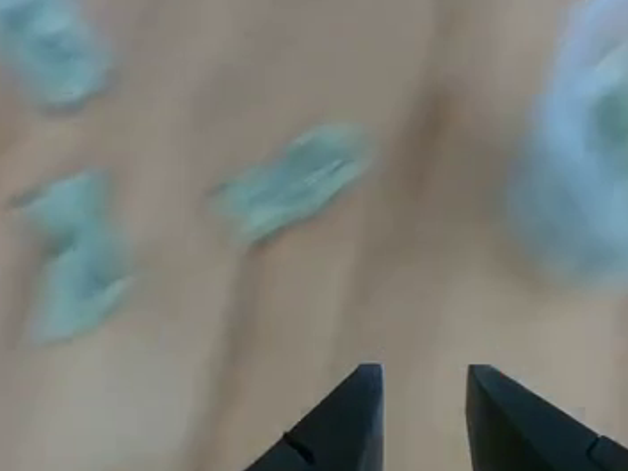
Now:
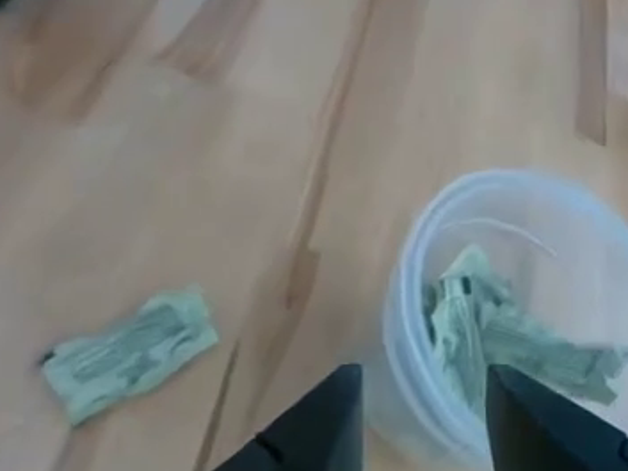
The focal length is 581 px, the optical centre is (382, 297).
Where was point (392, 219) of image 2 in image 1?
[527, 45]
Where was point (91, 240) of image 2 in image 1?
[247, 79]
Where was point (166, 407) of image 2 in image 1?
[331, 230]
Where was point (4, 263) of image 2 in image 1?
[175, 103]
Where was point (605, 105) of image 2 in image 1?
out of view
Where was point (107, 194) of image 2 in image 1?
[255, 33]
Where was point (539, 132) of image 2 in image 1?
out of view
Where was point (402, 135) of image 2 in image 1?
out of view
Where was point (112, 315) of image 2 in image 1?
[274, 148]
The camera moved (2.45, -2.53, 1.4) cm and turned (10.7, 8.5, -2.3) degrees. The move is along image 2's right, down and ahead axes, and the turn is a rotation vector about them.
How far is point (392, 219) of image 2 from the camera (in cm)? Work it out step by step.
Same point in image 1: (527, 45)
Lens distortion: small
With the camera's turn undone = (527, 45) rotated by (-10.7, -8.5, 2.3) degrees = (439, 174)
Shift in x = 439 − 392 = 47 px
Pixels from centre = 439 − 382 = 57 px
Depth = (focal length × move right − pixels from centre × move ahead) ÷ shift = (581 × 2.45 − 57 × 1.4) ÷ 47 = (1423.45 − 79.8) ÷ 47 = 1343.65 ÷ 47 = 28.6 cm
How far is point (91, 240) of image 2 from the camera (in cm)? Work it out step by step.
Same point in image 1: (247, 79)
Lens distortion: small
With the camera's turn undone = (247, 79) rotated by (-10.7, -8.5, 2.3) degrees = (169, 182)
Shift in x = 169 − 91 = 78 px
Pixels from centre = 169 − 382 = -213 px
Depth = (focal length × move right − pixels from centre × move ahead) ÷ shift = (581 × 2.45 − (-213) × 1.4) ÷ 78 = (1423.45 − (-298.2)) ÷ 78 = 1721.65 ÷ 78 = 22.1 cm
